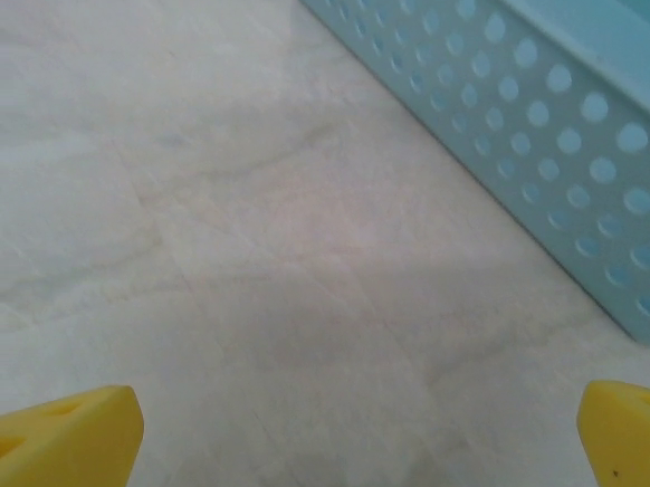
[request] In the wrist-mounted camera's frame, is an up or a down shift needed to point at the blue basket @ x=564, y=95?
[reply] Shift up.
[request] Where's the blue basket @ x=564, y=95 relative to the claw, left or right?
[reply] Right, that's it.
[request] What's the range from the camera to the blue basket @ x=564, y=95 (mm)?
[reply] It's roughly 147 millimeters from the lens.
